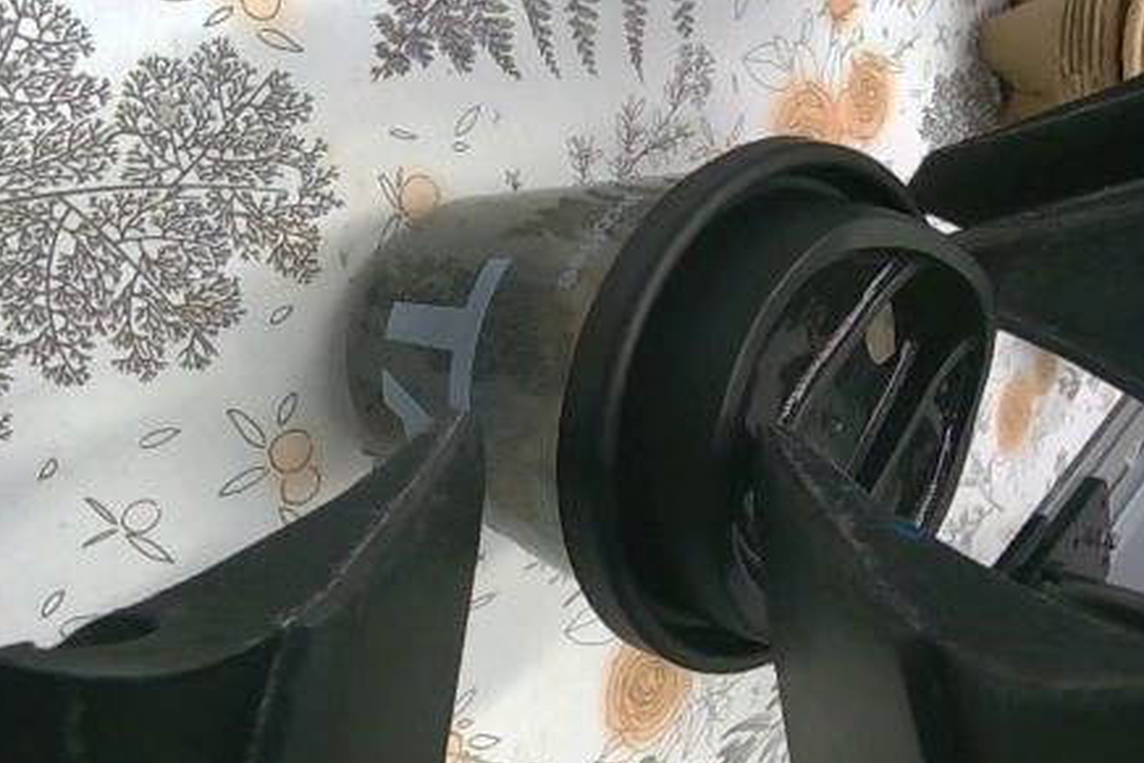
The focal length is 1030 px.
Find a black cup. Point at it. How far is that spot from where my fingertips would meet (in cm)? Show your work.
Where the fingertips would meet: at (612, 446), depth ≈ 14.9 cm
Black cup: at (623, 326), depth ≈ 14.0 cm
Forward = object depth - fingertip depth = 14.0 - 14.9 = -0.9 cm
Right of the fingertips ≈ 0.2 cm
Down from the fingertips ≈ -1.7 cm
Distance = √(forward² + right² + down²) = √((-0.9)² + 0.2² + (-1.7)²) = 1.9 cm
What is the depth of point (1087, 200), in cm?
17.6
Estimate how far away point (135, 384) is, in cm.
18.7
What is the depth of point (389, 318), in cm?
20.1
